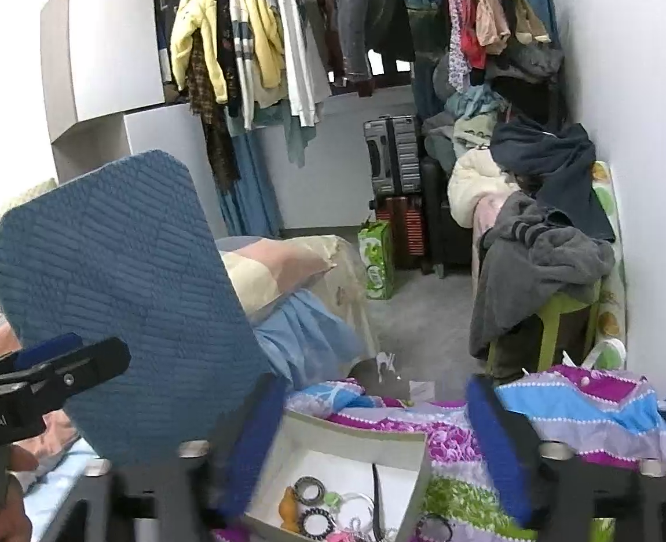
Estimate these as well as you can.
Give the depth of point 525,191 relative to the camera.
roughly 1.07 metres

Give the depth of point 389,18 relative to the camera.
roughly 1.18 metres

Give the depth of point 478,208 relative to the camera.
roughly 1.23 metres

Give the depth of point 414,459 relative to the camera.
roughly 0.43 metres

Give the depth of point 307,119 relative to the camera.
roughly 1.32 metres

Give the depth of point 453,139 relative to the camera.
roughly 1.54 metres

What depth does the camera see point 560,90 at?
roughly 1.25 metres

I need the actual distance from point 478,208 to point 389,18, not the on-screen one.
roughly 0.87 metres

